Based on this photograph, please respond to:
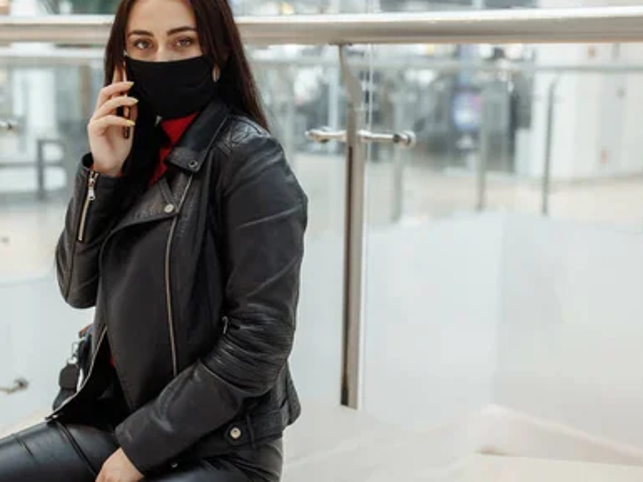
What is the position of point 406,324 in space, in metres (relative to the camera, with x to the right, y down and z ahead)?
(0.43, 0.42, 4.63)

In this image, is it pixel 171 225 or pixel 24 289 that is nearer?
pixel 171 225

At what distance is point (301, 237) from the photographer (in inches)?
52.8

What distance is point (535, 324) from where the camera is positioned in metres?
4.69

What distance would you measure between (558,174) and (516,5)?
15.3 ft

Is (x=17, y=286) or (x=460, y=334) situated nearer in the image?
(x=17, y=286)

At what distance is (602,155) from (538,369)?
2627 mm

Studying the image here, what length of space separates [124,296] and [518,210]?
5266mm

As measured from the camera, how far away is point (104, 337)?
1408mm

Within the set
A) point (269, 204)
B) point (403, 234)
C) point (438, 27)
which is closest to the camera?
point (269, 204)

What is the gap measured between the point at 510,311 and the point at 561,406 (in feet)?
2.96

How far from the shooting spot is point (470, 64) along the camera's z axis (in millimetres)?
5848

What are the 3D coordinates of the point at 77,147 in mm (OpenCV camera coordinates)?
(-1073, -412, 4017)

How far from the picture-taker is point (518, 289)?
5000mm

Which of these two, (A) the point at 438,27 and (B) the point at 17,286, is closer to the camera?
(A) the point at 438,27

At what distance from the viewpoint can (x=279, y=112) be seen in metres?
5.54

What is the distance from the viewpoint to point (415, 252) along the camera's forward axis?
589cm

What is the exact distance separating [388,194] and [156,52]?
509 cm

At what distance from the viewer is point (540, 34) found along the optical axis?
164 centimetres

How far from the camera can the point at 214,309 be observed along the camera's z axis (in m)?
1.35

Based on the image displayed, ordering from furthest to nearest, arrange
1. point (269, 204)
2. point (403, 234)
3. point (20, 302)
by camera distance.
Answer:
point (403, 234) → point (20, 302) → point (269, 204)

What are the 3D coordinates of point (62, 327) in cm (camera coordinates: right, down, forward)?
(-100, 34, 351)

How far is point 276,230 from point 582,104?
569 centimetres
